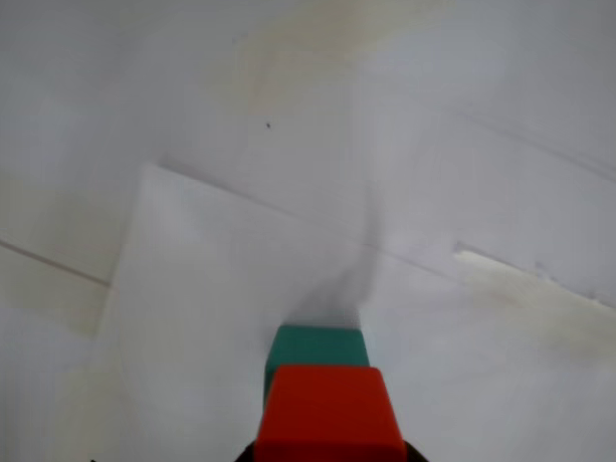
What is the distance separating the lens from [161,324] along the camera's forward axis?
0.636 feet

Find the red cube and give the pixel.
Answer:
(332, 417)

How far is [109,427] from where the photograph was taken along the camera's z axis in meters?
0.192

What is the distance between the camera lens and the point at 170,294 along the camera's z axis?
0.638 ft

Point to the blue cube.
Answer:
(318,349)

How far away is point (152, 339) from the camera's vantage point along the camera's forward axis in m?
0.194
